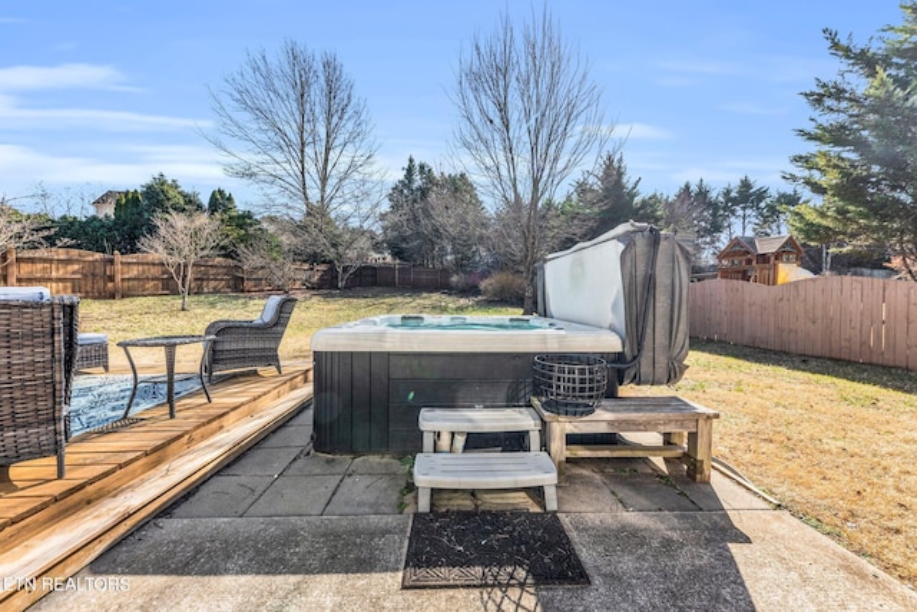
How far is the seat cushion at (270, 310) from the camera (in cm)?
432.4
